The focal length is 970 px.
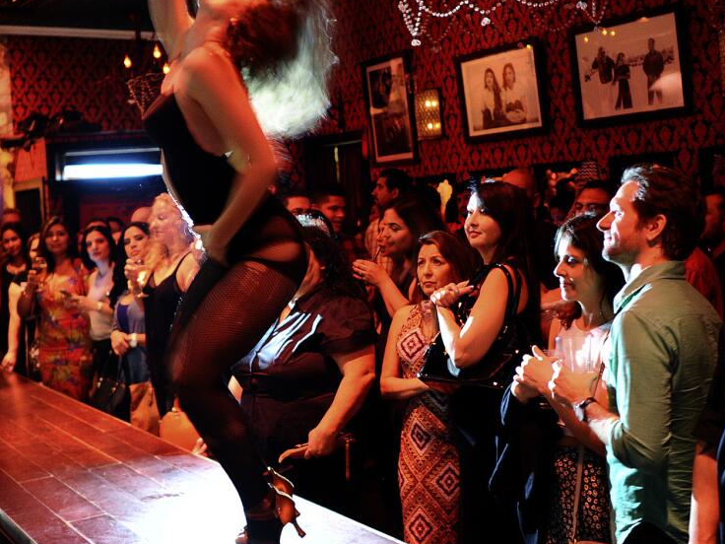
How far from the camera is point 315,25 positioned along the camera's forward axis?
1.97 metres

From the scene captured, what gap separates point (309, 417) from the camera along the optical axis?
10.5 feet

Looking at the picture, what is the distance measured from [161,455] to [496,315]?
121cm

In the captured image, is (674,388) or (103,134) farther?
(103,134)

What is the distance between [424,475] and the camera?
9.89 ft

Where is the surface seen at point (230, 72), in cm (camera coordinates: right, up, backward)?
(-25, 37, -181)

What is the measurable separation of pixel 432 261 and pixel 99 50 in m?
8.90

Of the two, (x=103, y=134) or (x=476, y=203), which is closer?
(x=476, y=203)

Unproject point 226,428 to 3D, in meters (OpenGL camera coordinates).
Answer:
(-0.26, -0.30, -1.93)

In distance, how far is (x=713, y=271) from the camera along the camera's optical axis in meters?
3.43

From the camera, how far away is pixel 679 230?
2022 millimetres

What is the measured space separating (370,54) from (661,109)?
3.41 m

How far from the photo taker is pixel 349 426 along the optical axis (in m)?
3.28

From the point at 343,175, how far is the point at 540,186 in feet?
10.7

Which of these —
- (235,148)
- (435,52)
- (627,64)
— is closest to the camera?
(235,148)

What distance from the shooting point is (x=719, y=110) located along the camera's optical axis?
5615mm

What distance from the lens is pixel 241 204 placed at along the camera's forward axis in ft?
6.03

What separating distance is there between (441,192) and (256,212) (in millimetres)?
6061

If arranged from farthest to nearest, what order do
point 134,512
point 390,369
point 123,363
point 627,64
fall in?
1. point 627,64
2. point 123,363
3. point 390,369
4. point 134,512

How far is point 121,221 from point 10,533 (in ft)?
20.7

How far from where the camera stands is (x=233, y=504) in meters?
2.59

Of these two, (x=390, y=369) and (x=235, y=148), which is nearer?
(x=235, y=148)

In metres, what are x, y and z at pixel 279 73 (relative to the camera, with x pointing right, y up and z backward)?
(-0.17, 0.40, -1.95)
